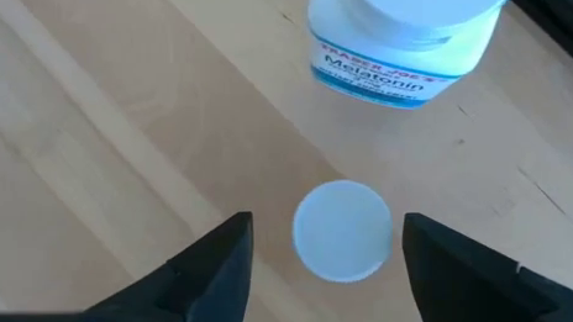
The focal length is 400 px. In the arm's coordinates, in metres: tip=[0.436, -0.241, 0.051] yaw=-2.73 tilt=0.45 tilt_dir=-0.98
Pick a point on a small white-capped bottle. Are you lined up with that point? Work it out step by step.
Small white-capped bottle: at (341, 231)
Spot straight below the gripper: (330, 231)
Offset right in the picture: about 0.003 m
Offset up in the picture: about 0.001 m
Picture right, in the arm's axes = (cos(yaw), sin(yaw)) = (cos(-2.73), sin(-2.73)) = (-0.916, -0.400)
Picture up, in the arm's axes = (-sin(yaw), cos(yaw)) = (0.400, -0.916)
Move = offset right * picture right + offset up * picture up = 0.003 * (-0.916, -0.400) + 0.001 * (0.400, -0.916) = (-0.002, -0.002) m
Goal = tip + move = (0.436, -0.241) + (-0.002, -0.002) = (0.434, -0.243) m
Distance to move = sqrt((-0.002)^2 + (-0.002)^2) = 0.003 m
Lined up (within 0.02 m)? 0.003 < 0.02, so yes
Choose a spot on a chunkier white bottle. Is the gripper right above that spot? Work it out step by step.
Chunkier white bottle: at (418, 12)
Spot straight below the gripper: (330, 231)
Offset right in the picture: about 0.018 m
Offset up in the picture: about 0.047 m
Picture right, in the arm's axes = (cos(yaw), sin(yaw)) = (cos(-2.73), sin(-2.73)) = (-0.916, -0.400)
Picture up, in the arm's axes = (-sin(yaw), cos(yaw)) = (0.400, -0.916)
Move = offset right * picture right + offset up * picture up = 0.018 * (-0.916, -0.400) + 0.047 * (0.400, -0.916) = (0.002, -0.050) m
Goal = tip + move = (0.436, -0.241) + (0.002, -0.050) = (0.438, -0.291) m
Distance to move = sqrt(0.002^2 + (-0.050)^2) = 0.050 m
Lined up (within 0.02 m)? 0.050 >= 0.02, so no
